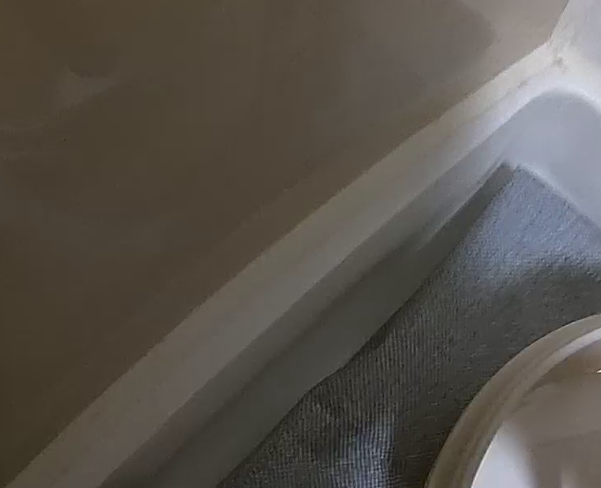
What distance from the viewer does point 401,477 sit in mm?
156

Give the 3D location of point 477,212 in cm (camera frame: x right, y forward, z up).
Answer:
(5.4, 18.2, 1.1)

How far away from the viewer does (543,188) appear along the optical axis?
0.186 m

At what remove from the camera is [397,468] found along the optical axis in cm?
15.7

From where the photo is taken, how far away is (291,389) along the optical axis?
0.162 meters

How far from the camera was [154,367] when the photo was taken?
13.0cm

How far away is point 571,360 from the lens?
15.2 centimetres

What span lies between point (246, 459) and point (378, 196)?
0.260 feet

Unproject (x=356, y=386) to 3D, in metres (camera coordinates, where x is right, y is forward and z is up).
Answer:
(0.015, 0.166, -0.040)

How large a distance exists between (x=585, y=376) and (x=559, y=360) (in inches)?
0.53

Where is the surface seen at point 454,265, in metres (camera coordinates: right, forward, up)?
(0.046, 0.179, -0.006)

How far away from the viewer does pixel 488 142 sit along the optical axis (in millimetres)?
163

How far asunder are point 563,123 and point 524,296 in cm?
5.5

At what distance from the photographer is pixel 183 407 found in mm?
132

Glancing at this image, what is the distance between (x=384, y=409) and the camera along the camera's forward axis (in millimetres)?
163

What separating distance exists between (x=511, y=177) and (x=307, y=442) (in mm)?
104
